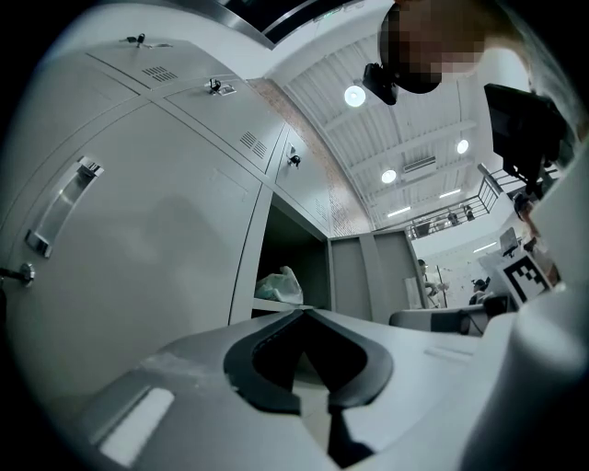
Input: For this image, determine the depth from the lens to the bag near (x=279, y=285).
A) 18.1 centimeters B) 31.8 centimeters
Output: B
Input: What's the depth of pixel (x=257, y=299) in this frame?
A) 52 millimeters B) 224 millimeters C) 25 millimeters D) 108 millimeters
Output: B
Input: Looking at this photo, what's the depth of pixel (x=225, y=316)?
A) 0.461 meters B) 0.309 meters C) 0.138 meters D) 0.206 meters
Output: C
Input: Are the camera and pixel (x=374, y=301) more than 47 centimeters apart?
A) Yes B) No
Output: B
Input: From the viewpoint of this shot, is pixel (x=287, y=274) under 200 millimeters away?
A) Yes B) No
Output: B
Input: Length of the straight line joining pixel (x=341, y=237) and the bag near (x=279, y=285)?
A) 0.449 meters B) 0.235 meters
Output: B
